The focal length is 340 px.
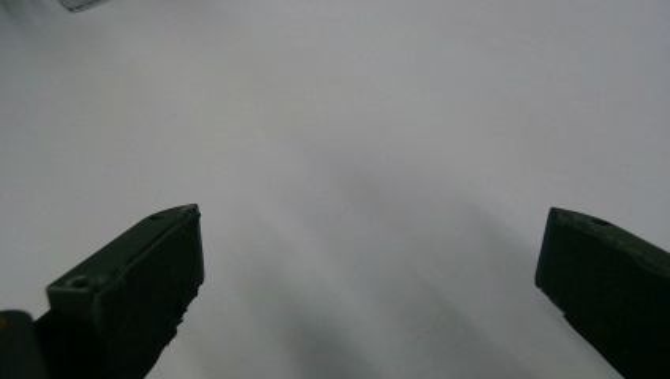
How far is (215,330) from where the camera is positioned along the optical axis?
0.404 ft

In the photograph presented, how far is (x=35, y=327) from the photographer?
53mm

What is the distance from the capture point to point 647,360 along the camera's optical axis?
63 mm

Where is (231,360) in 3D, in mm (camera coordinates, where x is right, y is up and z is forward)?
(-35, -59, 117)

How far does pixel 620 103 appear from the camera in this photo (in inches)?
6.76

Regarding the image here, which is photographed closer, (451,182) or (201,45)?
(451,182)

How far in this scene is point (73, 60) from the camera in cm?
23.3

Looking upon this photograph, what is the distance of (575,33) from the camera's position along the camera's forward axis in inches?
8.17

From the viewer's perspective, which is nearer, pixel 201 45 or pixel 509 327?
pixel 509 327

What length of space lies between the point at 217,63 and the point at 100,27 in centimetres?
11.6

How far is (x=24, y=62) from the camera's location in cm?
23.6

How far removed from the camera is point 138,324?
2.48 inches

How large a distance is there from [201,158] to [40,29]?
0.691 ft

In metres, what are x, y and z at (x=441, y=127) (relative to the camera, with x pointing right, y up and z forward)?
(0.053, 0.031, 0.171)

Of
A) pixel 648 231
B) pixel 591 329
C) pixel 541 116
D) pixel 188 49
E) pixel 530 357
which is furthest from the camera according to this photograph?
pixel 188 49

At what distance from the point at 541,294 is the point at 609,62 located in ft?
0.496

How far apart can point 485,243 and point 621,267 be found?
67 mm
